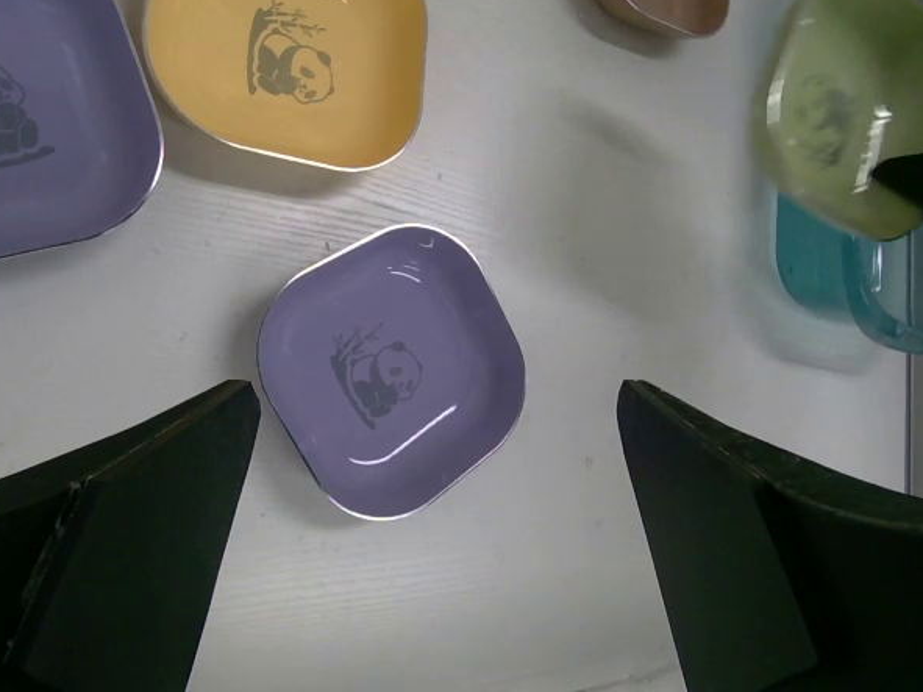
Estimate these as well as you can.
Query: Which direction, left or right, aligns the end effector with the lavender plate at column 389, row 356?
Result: Left.
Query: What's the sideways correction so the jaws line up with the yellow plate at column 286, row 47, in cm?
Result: Left: 8.8 cm.
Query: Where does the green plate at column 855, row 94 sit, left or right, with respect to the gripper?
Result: Right.
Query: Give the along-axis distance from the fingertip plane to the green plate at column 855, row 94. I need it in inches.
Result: Around 10.2 in.
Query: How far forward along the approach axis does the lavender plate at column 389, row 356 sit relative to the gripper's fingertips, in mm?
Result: Around 128 mm.
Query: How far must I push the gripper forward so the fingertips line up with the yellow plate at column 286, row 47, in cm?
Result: Around 24.9 cm.
